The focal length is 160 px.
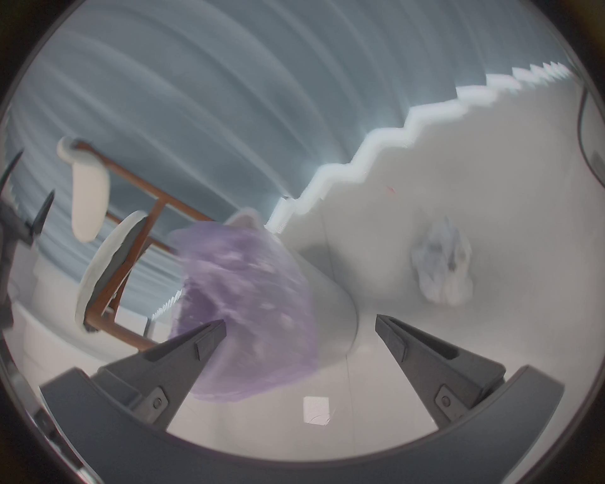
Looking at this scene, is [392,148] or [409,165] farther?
[392,148]

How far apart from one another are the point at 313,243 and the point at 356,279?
0.181m

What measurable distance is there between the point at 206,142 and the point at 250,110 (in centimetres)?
18.8

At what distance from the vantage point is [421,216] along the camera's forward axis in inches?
11.25

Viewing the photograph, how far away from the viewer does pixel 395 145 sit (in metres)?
0.420

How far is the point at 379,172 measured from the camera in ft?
1.376

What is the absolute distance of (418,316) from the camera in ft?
0.694

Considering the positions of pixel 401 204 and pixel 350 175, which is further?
pixel 350 175

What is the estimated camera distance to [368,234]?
0.355 metres

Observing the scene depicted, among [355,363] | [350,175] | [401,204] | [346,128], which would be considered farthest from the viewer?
[350,175]

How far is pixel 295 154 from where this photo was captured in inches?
19.54

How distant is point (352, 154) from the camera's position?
456 mm

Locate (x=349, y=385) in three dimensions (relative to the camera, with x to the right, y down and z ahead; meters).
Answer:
(0.081, 0.244, 0.218)

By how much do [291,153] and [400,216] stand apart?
0.380 m

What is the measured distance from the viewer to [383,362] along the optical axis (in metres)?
0.209

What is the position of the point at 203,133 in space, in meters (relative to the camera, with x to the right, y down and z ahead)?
(-0.325, -0.360, 0.425)

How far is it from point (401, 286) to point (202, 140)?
26.46 inches

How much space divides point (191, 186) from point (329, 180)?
0.544 m

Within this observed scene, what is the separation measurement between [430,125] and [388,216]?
1.195 feet

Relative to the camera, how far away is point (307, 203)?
588mm

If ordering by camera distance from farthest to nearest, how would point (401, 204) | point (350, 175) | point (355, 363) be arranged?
point (350, 175)
point (401, 204)
point (355, 363)

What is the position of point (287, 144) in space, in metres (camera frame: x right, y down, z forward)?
(-0.048, -0.311, 0.469)
